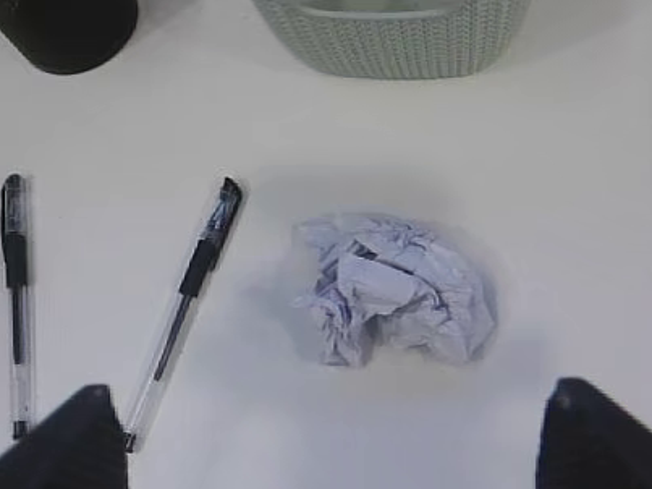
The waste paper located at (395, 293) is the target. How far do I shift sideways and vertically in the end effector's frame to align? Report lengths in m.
right: 0.035 and down: 0.096
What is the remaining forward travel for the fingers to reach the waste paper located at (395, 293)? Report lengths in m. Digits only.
0.211
